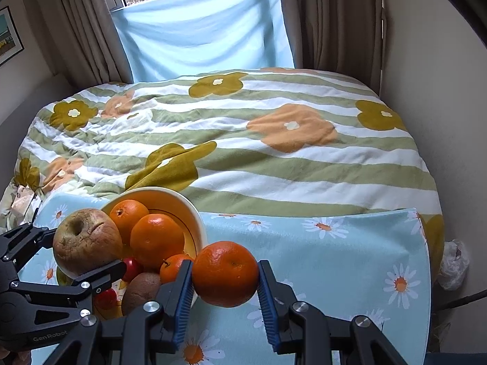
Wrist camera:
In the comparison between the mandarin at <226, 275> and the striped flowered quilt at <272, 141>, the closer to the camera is the mandarin.
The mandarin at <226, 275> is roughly 3.4 centimeters across.
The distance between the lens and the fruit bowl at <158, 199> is 26.8 centimeters.
